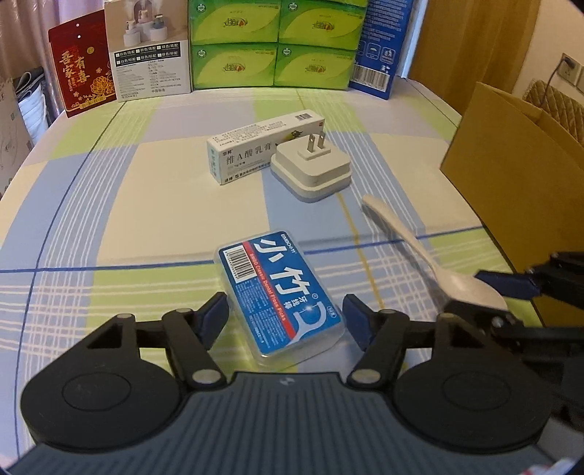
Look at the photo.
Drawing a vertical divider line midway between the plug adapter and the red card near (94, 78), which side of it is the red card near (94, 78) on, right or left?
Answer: left
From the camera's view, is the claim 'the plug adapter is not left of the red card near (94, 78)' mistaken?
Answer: no
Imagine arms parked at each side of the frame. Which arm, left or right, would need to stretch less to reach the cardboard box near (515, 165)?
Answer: right
